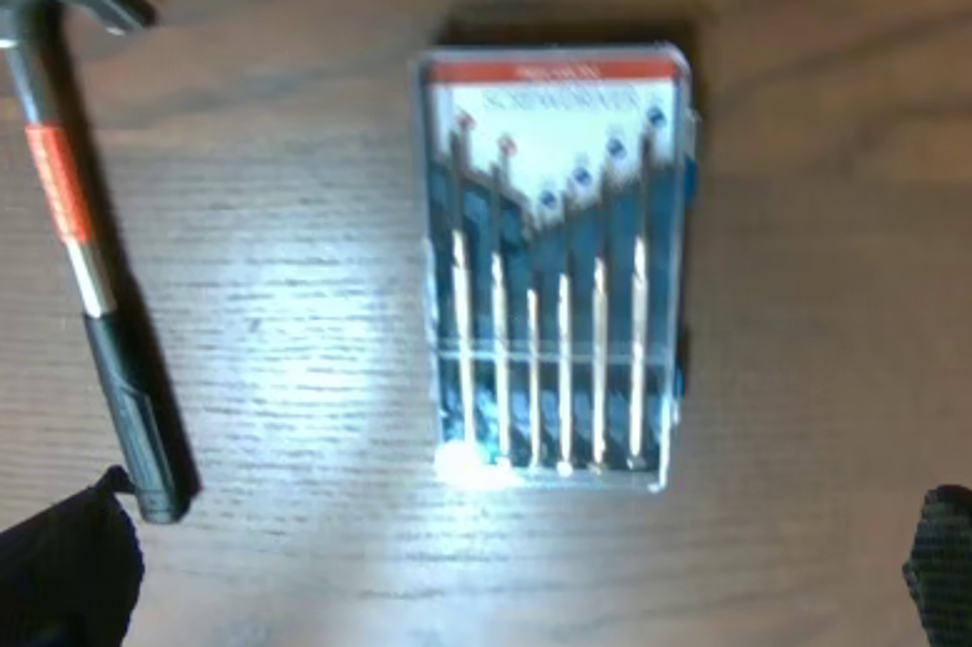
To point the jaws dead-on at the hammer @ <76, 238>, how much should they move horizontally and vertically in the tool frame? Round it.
Move 13 cm left and 2 cm down.
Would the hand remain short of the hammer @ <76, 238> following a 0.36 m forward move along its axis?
no
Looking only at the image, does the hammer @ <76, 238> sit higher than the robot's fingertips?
Yes.
